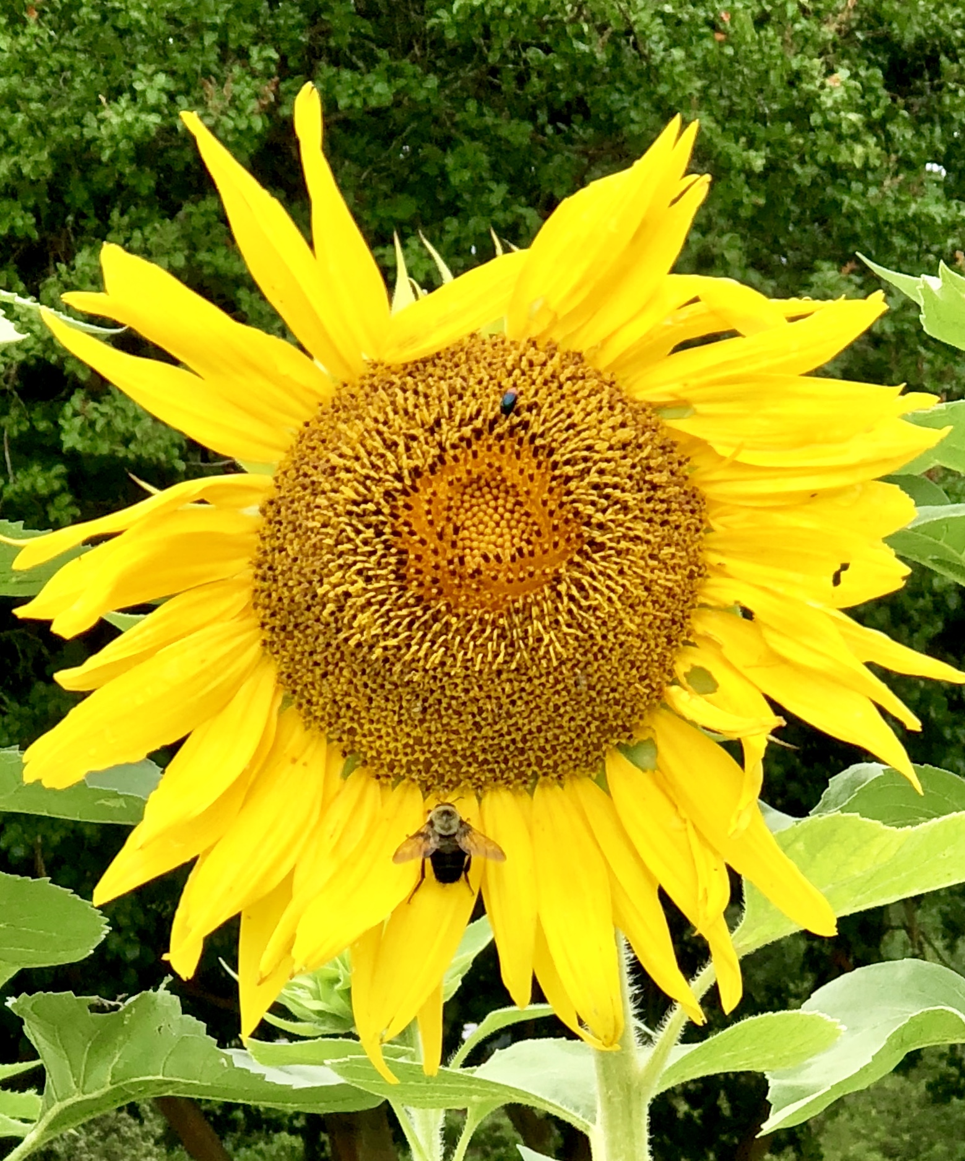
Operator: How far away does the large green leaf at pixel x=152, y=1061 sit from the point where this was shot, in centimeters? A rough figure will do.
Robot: 47 centimeters
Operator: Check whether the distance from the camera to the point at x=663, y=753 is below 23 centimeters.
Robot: no
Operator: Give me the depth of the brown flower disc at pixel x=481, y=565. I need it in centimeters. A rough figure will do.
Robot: 44 centimeters
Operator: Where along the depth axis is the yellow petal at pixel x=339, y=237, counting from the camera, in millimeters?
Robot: 409 millimeters
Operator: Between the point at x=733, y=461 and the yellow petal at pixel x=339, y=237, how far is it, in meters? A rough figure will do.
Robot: 0.10 meters
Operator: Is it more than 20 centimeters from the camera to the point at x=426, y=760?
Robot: yes
